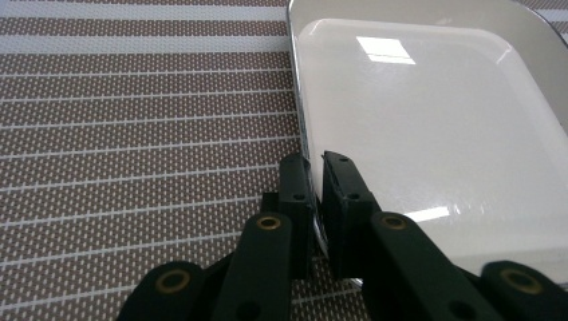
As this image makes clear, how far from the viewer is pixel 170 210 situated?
105 millimetres

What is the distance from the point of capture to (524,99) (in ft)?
0.498

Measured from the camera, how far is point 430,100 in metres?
0.140

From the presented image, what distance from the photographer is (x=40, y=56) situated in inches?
4.98

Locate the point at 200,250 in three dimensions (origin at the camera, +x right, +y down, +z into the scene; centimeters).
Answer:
(-2.9, 3.1, 10.1)

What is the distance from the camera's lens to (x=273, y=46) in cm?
14.8

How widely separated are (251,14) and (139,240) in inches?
4.93

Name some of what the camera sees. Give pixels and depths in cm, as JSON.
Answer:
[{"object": "white square plate", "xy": [428, 121], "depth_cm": 13.1}, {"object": "striped placemat", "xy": [133, 134], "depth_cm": 11.6}]

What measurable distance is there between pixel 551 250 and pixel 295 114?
105mm

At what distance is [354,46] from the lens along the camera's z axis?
0.154 metres

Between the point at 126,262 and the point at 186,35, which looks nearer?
the point at 126,262

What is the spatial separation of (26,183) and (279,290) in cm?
10.5

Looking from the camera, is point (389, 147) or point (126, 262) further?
point (389, 147)

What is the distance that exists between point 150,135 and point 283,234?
3.11 inches

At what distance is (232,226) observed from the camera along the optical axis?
0.106m

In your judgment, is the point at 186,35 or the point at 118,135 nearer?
the point at 118,135

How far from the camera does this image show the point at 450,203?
10.5 cm

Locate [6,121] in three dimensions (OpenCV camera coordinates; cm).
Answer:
(-10.8, -1.5, 11.1)
